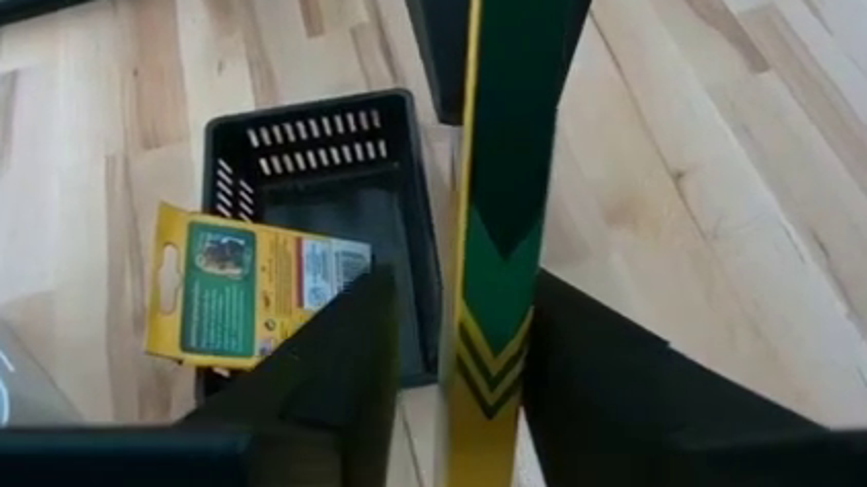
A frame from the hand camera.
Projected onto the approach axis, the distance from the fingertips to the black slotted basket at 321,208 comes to 0.257 m.
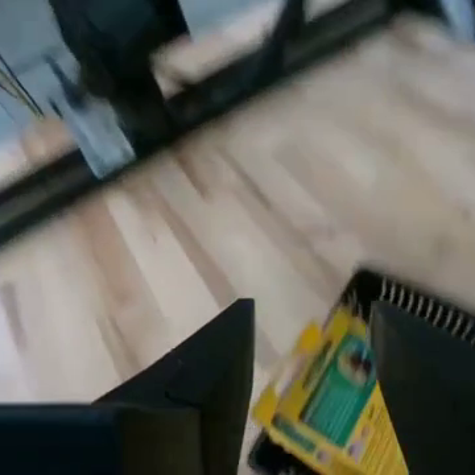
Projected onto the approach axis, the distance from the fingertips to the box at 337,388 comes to 0.120 m.
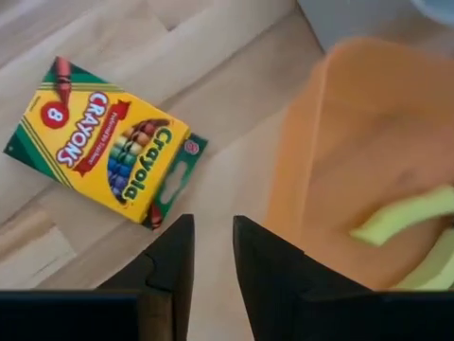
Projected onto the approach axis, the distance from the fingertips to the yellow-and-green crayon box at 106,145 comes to 0.092 m.
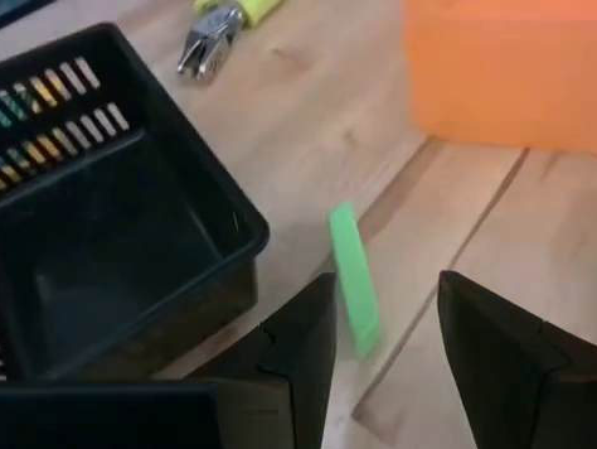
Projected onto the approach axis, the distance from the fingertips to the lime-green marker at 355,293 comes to 0.029 m.
